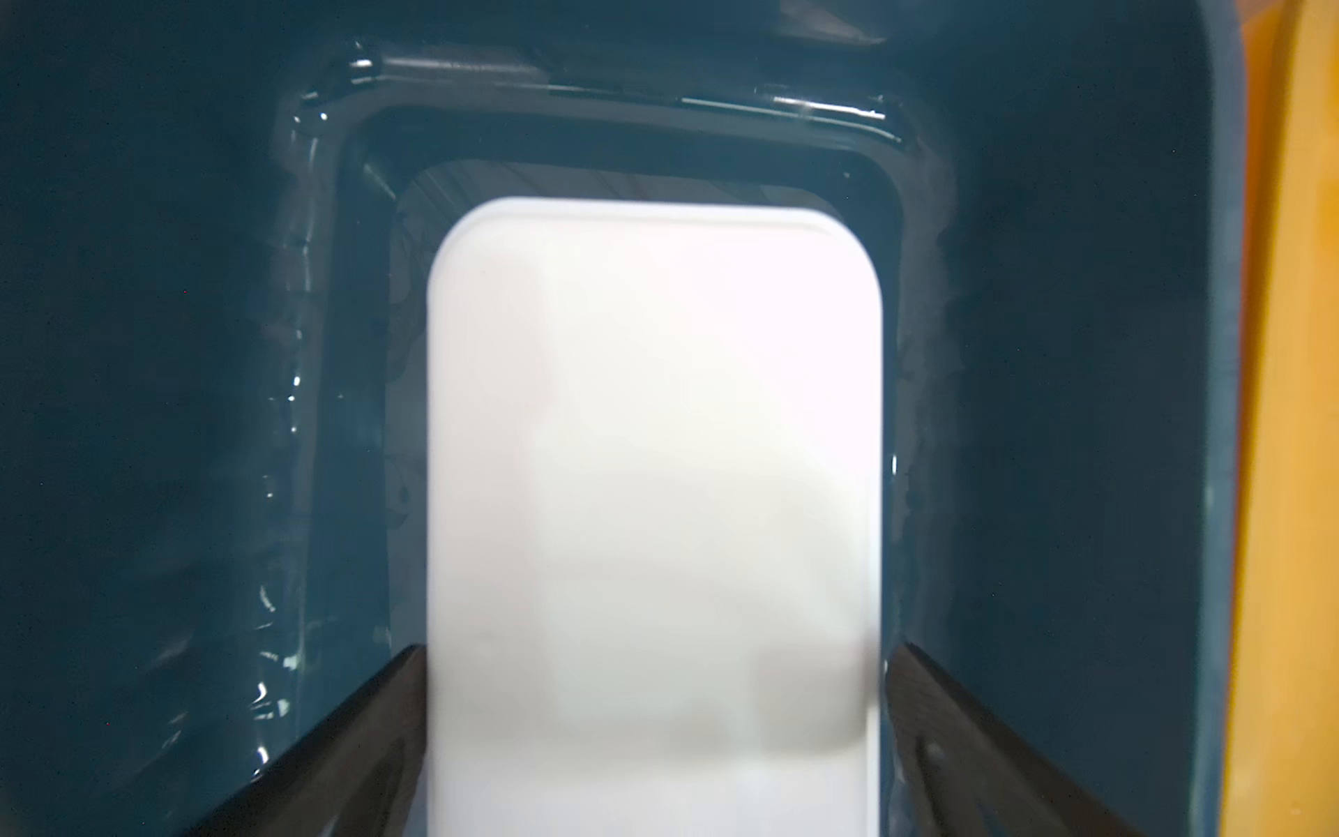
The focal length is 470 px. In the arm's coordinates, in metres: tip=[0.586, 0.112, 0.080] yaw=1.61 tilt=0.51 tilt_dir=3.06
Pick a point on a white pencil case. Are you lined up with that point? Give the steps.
White pencil case: at (651, 471)
Where the gripper would land: (664, 673)
Gap right in the picture ≈ -0.003 m
Gap up in the picture ≈ 0.039 m
Picture right, in the arm's axes = (cos(yaw), sin(yaw)) = (cos(1.61), sin(1.61)) = (-0.039, 0.999)
Picture up, in the arm's axes = (-sin(yaw), cos(yaw)) = (-0.999, -0.039)
Move = gap right · picture right + gap up · picture up = -0.003 · (-0.039, 0.999) + 0.039 · (-0.999, -0.039) = (-0.039, -0.005) m
Goal = tip + move = (0.586, 0.112) + (-0.039, -0.005) = (0.547, 0.107) m
Distance to move = √((-0.039)² + (-0.005)²) = 0.039 m
Lined up (within 0.02 m)? 0.039 ≥ 0.02, so no
